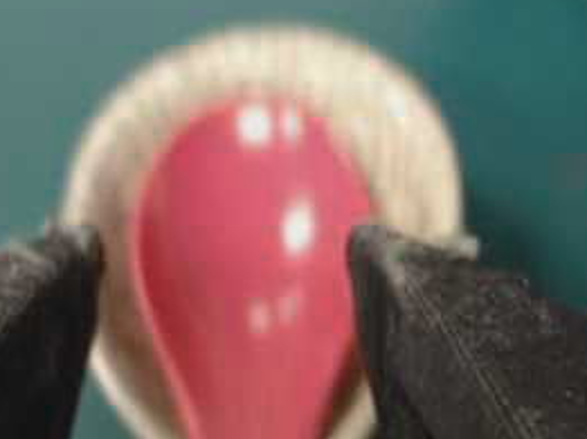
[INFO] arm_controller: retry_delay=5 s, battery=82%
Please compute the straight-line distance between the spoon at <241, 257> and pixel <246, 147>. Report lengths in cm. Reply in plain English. Somewhere around 2.3 cm.
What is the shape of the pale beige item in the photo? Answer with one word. Round
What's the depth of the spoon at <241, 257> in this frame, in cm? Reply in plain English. About 22.4 cm from the camera.
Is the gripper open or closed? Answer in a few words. Open, with its fingers apart
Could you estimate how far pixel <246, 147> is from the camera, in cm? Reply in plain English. Its depth is about 23.9 cm.
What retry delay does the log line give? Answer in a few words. 5 s
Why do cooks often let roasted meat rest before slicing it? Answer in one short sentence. Resting helps the meat keep more of its juices when it is cut.
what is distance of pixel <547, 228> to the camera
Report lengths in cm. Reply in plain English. About 25.5 cm from the camera.
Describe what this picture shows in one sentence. A shiny pink object that looks like a spoon is in front of a pale, round, bowl-like item on a teal surface, with dark gripper fingers on both sides.
